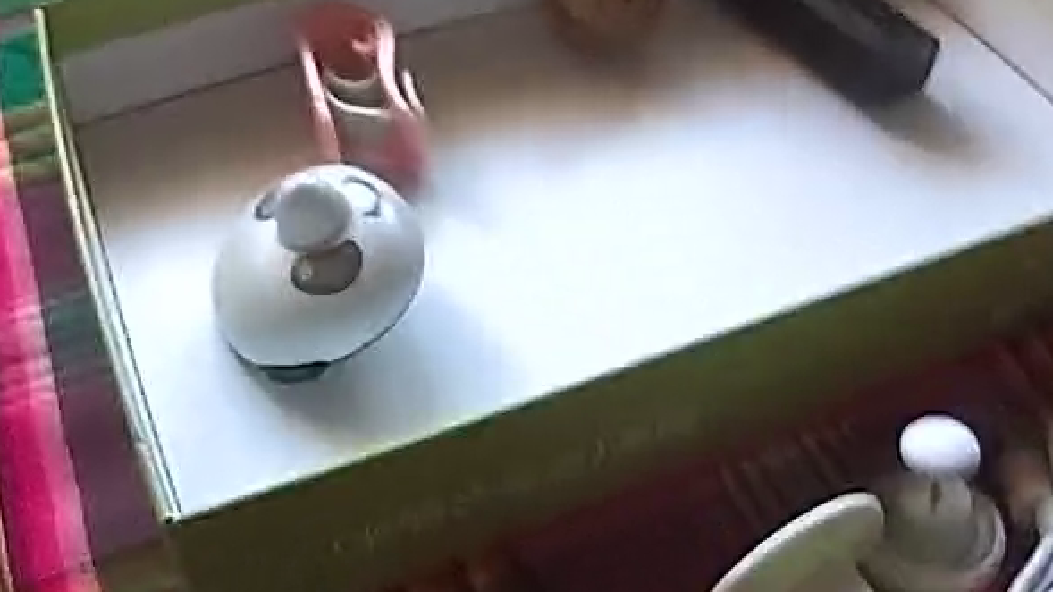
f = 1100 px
**Question:** Starting a slow downward pan at the top of the picture, which would a viewer see before the other: the white round gadget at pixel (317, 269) or the pink clip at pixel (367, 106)?
**Answer:** The pink clip.

**Question:** After turning the picture upside down, would the white round gadget end up nearer the top edge than the pink clip?
**Answer:** Yes.

